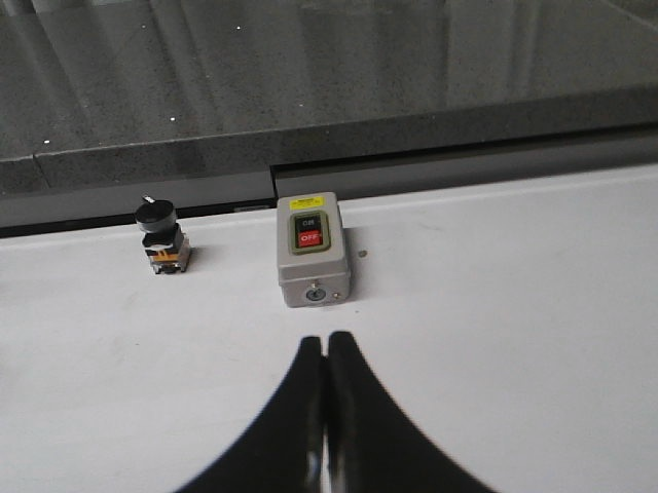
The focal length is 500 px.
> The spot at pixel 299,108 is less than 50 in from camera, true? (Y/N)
Y
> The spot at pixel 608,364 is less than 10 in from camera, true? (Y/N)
N
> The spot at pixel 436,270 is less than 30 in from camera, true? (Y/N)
Y
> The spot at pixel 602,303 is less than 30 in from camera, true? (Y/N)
Y
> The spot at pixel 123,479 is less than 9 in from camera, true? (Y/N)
N
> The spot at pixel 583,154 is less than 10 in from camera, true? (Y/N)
N
